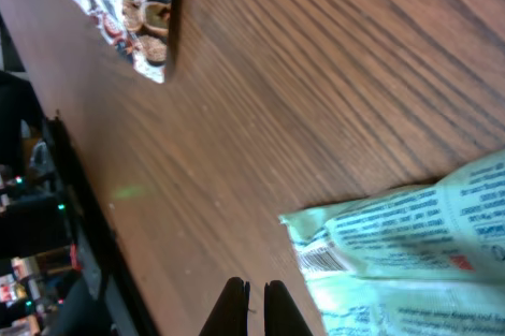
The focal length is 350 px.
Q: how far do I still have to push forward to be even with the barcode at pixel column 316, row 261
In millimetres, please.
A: approximately 52 mm
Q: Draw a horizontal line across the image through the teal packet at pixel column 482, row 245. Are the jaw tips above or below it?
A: below
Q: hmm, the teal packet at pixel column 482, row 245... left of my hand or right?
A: right
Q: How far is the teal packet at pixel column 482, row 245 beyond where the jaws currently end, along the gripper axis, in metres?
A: approximately 0.008 m
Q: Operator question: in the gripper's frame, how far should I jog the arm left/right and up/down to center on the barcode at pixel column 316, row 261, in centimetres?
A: right by 2.2 cm and down by 3.1 cm
